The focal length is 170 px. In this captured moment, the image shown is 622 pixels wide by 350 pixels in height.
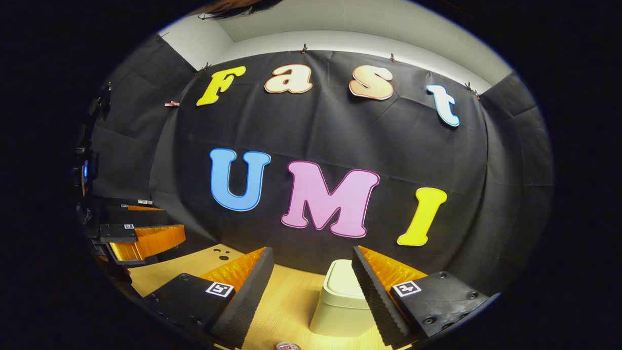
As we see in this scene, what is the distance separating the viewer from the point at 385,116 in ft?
1.92

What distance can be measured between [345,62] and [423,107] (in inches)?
17.87

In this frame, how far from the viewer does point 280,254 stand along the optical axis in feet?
2.27

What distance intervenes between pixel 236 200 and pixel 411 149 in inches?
30.61

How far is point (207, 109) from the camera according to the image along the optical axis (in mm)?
661

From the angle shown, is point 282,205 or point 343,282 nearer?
point 343,282

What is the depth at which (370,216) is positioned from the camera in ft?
1.91

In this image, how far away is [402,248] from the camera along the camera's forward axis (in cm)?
56.0

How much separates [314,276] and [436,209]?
2.194 feet

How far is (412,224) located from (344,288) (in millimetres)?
444

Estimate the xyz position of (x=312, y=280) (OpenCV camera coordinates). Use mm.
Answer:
(5, 560, 610)

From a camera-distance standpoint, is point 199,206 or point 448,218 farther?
point 199,206

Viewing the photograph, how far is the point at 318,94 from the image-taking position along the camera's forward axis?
0.62 m

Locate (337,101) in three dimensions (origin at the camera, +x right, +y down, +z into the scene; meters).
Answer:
(0.111, -0.356, 0.619)

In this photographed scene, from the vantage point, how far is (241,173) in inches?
25.44

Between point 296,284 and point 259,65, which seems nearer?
point 296,284

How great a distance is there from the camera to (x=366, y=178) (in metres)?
0.58

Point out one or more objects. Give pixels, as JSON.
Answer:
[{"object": "bin", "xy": [343, 301]}]
